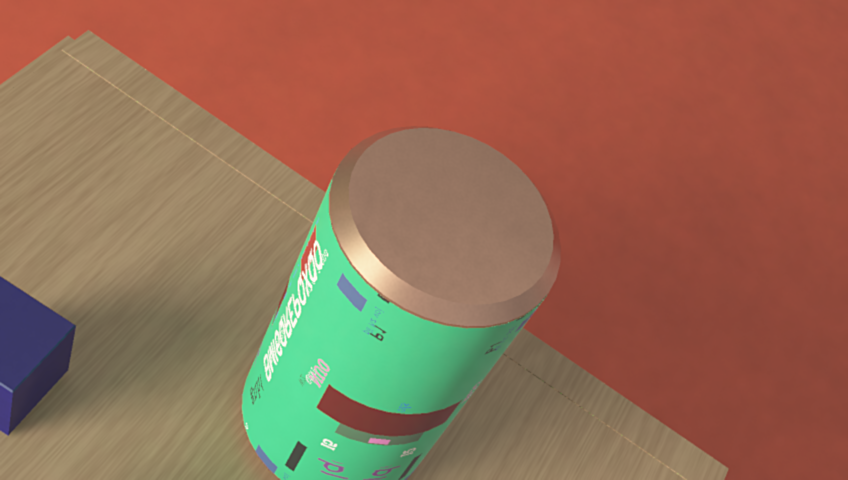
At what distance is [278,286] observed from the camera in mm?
421

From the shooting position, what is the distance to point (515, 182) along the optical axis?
0.32 meters

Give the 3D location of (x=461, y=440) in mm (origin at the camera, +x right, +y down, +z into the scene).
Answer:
(13, 72, 409)

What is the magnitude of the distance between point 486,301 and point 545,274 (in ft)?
0.07

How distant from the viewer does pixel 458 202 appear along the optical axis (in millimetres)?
307

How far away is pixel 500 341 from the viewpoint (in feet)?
1.00

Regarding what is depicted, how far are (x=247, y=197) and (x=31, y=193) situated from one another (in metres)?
0.08

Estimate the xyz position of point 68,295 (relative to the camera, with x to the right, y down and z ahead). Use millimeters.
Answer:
(-122, 19, 391)

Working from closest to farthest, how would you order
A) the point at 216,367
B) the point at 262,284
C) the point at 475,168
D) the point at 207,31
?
the point at 475,168
the point at 216,367
the point at 262,284
the point at 207,31

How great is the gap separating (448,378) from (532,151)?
1.914 feet

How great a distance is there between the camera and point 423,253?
11.53 inches

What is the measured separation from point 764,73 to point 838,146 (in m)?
0.09

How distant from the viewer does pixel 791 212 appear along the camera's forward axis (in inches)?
36.97

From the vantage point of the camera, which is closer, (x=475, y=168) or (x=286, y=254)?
(x=475, y=168)

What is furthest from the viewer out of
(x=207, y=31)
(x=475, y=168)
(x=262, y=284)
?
(x=207, y=31)

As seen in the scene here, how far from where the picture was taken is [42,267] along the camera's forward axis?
394 mm

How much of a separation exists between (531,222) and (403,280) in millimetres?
46

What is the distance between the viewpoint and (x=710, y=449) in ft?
2.53

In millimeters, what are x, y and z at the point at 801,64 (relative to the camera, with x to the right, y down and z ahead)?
(352, -164, 1066)

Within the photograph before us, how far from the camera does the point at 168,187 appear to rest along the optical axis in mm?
431

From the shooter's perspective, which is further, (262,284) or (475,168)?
(262,284)

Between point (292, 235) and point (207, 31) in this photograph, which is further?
point (207, 31)

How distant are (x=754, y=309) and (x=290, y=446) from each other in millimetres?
582
